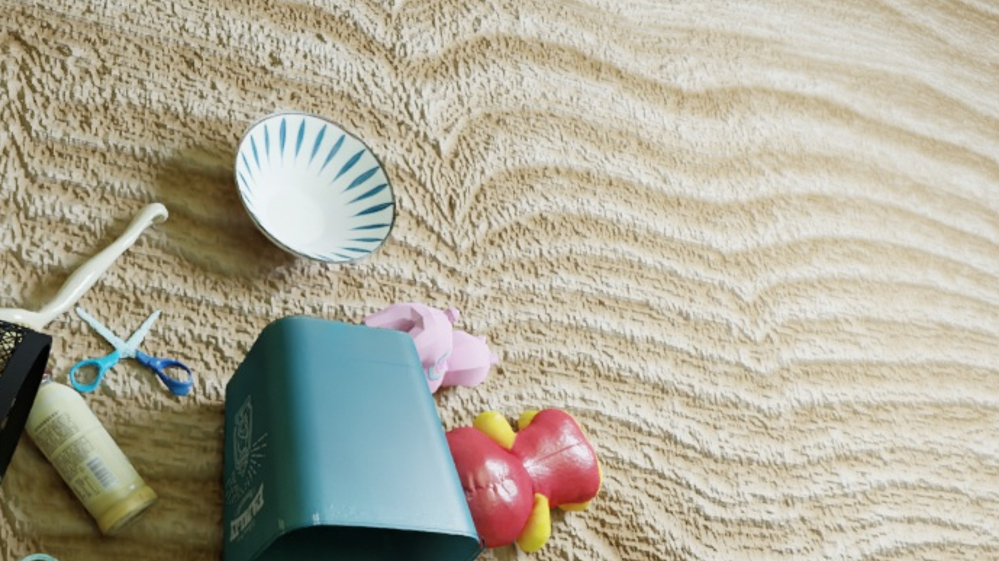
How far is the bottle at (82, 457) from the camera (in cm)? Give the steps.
Edge pixels: (39, 385), (139, 514)
Physical size ≈ 14.1 cm
Apparent size = √((139 - 39)² + (514 - 385)²) = 163 px
Focal length ≈ 1330 px
Distance = focal length · physical size / apparent size = 1330 · 14.1 / 163 = 115.0 cm
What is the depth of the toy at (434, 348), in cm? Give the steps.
Edge pixels: (394, 304), (474, 386)
Physical size ≈ 11.5 cm
Apparent size = √((474 - 394)² + (386 - 304)²) = 115 px
Distance = focal length · physical size / apparent size = 1330 · 11.5 / 115 = 133.0 cm
